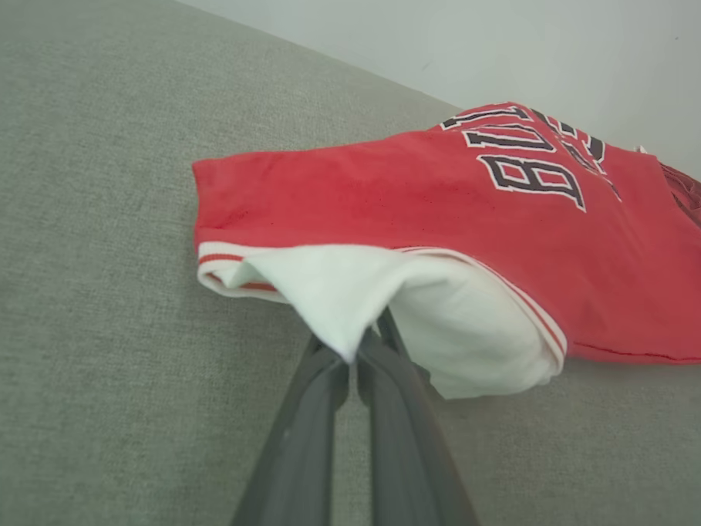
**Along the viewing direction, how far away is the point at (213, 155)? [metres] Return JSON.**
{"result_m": 0.206}

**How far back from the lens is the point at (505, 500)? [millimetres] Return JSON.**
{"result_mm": 156}

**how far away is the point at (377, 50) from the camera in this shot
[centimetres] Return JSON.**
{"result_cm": 59.5}

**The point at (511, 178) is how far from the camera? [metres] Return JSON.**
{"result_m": 0.214}

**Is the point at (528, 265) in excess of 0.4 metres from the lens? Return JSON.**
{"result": false}

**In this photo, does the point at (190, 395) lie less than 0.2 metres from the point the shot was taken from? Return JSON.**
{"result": true}

